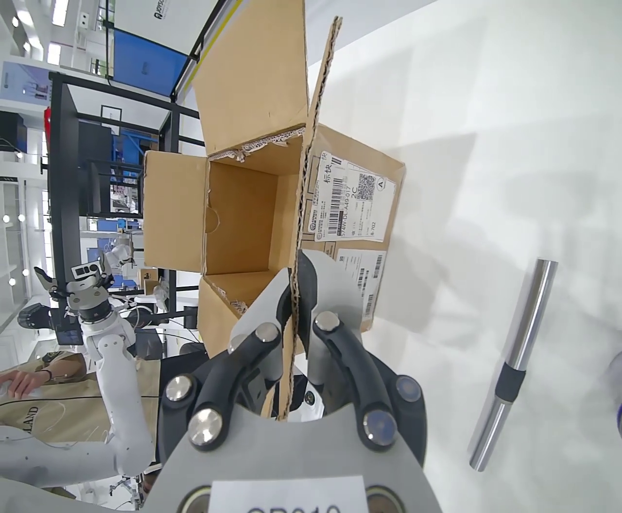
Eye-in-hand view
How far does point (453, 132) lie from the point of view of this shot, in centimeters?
25.0 cm.
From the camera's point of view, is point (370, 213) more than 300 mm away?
Nope.
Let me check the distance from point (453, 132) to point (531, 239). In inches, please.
5.4 in.
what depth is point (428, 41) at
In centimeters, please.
26.3 cm.
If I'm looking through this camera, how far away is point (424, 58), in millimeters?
269 mm.
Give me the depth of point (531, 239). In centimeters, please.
20.1 cm.
